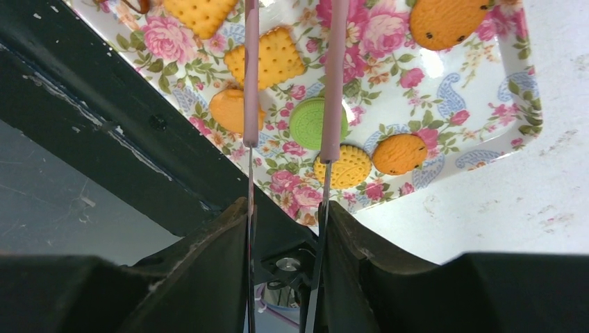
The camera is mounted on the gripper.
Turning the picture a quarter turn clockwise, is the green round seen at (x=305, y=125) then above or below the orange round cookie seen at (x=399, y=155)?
above

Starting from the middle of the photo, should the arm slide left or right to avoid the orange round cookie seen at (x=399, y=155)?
left

